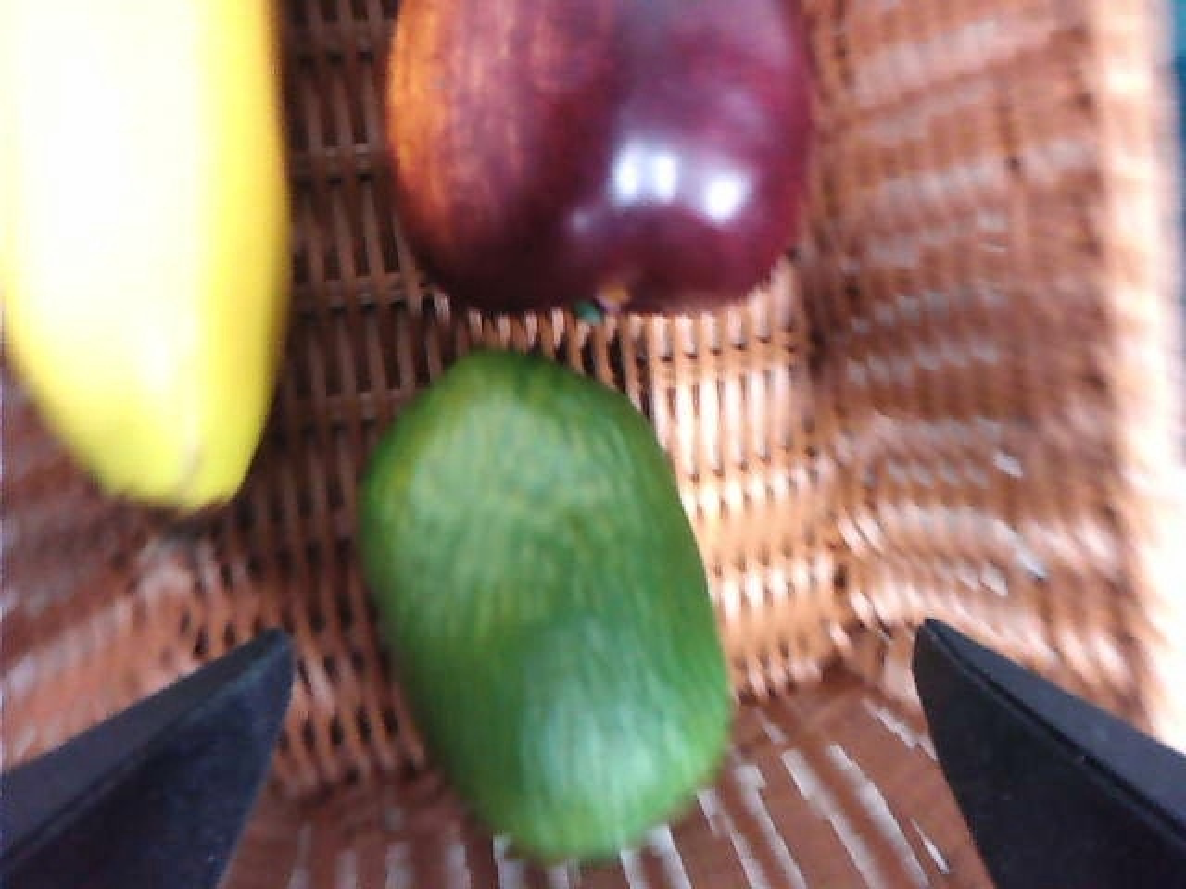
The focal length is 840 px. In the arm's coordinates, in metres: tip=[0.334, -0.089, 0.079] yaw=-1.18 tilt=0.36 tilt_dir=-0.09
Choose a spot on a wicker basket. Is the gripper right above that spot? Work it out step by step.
Wicker basket: pixel (964, 371)
Where the gripper would land: (614, 647)
Offset right in the image ≈ 0.066 m
Offset up in the image ≈ 0.042 m
Image right, in the arm's axes = (cos(yaw), sin(yaw)) = (cos(-1.18), sin(-1.18)) = (0.381, -0.925)
Image up, in the arm's axes = (-sin(yaw), cos(yaw)) = (0.925, 0.381)
Move = offset right * image right + offset up * image up = 0.066 * (0.381, -0.925) + 0.042 * (0.925, 0.381) = (0.064, -0.045) m
Target = tip + move = (0.334, -0.089) + (0.064, -0.045) = (0.398, -0.134) m
Distance to move = sqrt(0.064^2 + (-0.045)^2) = 0.078 m
Lined up (within 0.02 m)? 0.078 >= 0.02, so no
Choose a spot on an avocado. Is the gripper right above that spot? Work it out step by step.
Avocado: pixel (547, 601)
Where the gripper would land: (614, 647)
Offset right in the image ≈ -0.010 m
Offset up in the image ≈ 0.009 m
Image right, in the arm's axes = (cos(yaw), sin(yaw)) = (cos(-1.18), sin(-1.18)) = (0.381, -0.925)
Image up, in the arm's axes = (-sin(yaw), cos(yaw)) = (0.925, 0.381)
Move = offset right * image right + offset up * image up = -0.010 * (0.381, -0.925) + 0.009 * (0.925, 0.381) = (0.005, 0.013) m
Target = tip + move = (0.334, -0.089) + (0.005, 0.013) = (0.339, -0.076) m
Distance to move = sqrt(0.005^2 + 0.013^2) = 0.014 m
Lined up (within 0.02 m)? 0.014 < 0.02, so yes
